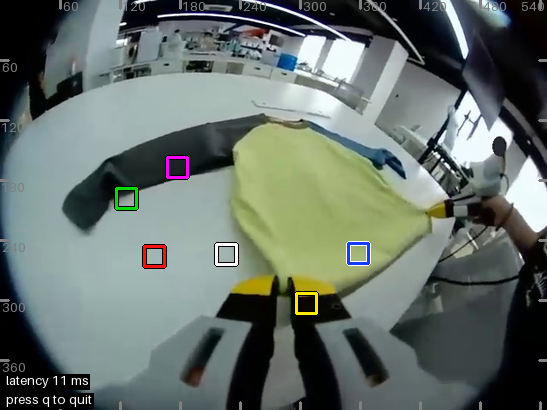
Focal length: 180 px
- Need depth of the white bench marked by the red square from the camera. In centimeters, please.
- It's about 13.6 centimetres away.
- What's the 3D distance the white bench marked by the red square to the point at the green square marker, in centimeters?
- The distance is about 9.4 centimetres.
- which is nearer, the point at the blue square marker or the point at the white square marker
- The point at the white square marker, by the look of it.
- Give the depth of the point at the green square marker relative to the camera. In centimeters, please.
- 16.3 centimetres.
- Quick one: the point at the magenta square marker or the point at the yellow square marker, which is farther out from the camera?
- The point at the magenta square marker.
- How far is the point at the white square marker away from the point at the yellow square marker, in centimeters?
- I'd say 10.6 centimetres.
